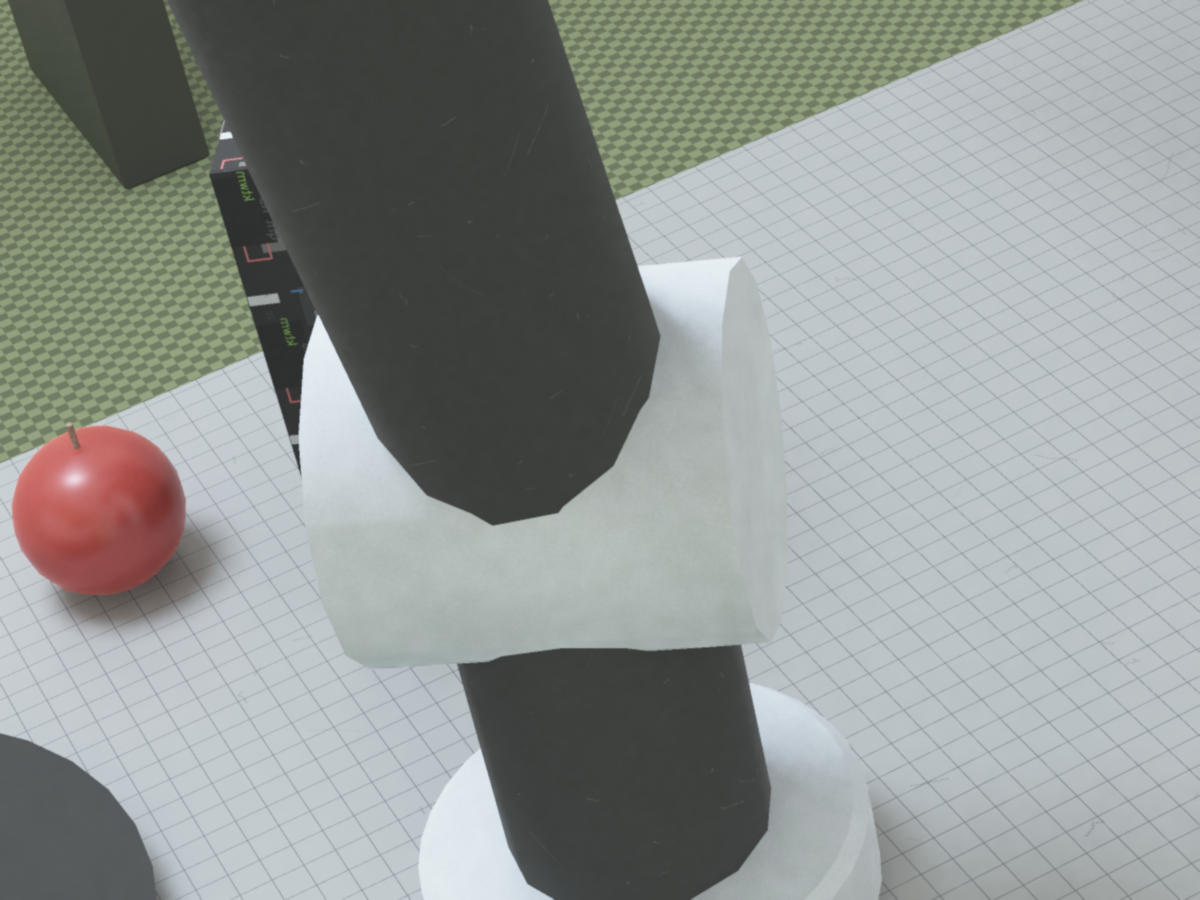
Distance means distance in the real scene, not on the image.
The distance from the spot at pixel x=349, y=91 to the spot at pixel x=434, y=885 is 12.9 inches.
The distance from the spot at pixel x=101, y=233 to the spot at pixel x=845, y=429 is 65.4 inches.
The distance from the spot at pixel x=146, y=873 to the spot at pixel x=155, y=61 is 70.4 inches.
